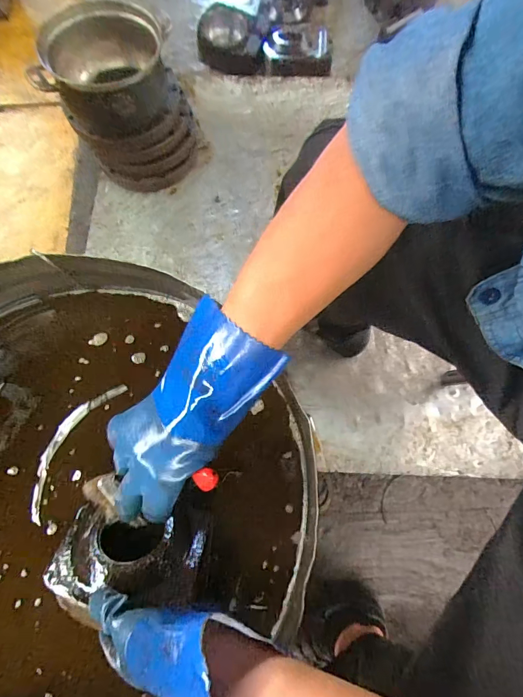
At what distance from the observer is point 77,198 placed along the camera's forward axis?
37.86 inches

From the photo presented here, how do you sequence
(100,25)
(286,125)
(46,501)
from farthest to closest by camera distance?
(286,125)
(100,25)
(46,501)

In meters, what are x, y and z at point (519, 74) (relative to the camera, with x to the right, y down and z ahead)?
(0.122, -0.130, 0.178)

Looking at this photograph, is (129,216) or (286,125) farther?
(286,125)

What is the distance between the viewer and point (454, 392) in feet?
2.657

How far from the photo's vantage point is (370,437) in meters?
0.776

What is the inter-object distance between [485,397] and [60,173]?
1153mm

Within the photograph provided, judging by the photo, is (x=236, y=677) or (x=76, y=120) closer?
(x=236, y=677)

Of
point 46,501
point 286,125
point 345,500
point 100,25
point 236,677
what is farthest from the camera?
point 286,125

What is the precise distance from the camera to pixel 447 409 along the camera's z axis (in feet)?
2.616

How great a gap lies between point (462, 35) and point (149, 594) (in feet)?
1.635

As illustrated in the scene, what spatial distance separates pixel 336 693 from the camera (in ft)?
0.829

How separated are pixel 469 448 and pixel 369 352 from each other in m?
0.278

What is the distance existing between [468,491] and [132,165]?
103.9 centimetres

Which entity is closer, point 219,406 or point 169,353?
point 219,406

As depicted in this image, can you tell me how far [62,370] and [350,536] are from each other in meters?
0.595

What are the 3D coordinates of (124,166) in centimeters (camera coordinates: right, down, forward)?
(-32.9, -43.9, 90.7)

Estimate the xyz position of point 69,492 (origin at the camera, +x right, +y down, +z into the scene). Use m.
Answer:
(-0.238, 0.179, 0.468)

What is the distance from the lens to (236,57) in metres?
1.275

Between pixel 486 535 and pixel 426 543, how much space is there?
0.118 meters

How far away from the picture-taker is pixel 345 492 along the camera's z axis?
74.7cm

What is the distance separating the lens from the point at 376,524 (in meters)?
0.734

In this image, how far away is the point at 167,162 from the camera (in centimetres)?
94.8
